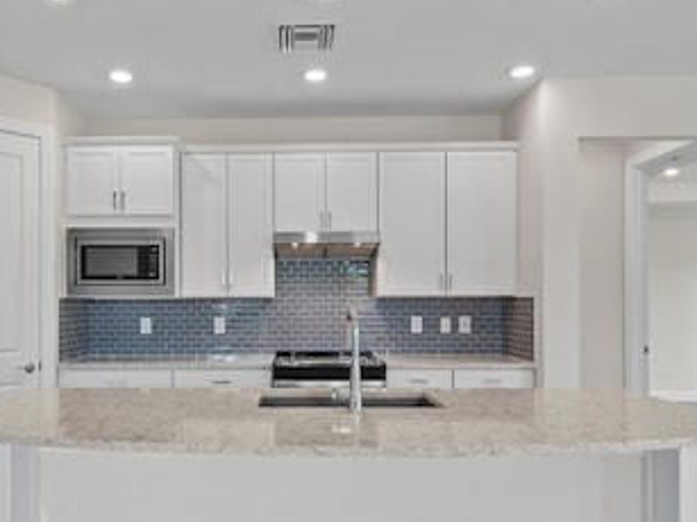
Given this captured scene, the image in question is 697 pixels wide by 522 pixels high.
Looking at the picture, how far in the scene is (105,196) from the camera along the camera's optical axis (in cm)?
413

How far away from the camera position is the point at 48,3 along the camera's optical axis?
113 inches

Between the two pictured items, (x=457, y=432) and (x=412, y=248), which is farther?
(x=412, y=248)

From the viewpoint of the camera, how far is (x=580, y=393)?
101 inches

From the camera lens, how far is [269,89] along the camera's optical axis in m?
4.09

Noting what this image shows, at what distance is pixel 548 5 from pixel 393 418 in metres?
2.10

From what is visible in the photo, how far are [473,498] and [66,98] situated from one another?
350cm

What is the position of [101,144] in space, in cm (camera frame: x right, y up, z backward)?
(-160, 74, -414)

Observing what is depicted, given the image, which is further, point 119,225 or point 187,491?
point 119,225

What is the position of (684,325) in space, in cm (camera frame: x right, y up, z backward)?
(396, -81, -836)

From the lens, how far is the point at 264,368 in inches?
160

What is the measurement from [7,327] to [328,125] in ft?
8.20

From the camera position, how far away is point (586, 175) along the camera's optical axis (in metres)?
5.27

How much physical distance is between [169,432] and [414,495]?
2.64 feet

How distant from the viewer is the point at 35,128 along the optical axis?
3.84m

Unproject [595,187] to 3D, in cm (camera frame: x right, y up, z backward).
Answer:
(183, 53, -526)

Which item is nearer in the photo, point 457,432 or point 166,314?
point 457,432

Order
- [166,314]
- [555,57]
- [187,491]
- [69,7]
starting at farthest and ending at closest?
1. [166,314]
2. [555,57]
3. [69,7]
4. [187,491]

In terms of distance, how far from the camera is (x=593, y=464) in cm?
208

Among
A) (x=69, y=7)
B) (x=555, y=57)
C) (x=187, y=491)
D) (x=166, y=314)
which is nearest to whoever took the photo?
(x=187, y=491)

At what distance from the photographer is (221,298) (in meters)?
4.45

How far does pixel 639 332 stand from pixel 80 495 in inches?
168

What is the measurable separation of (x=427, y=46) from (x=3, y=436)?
276cm
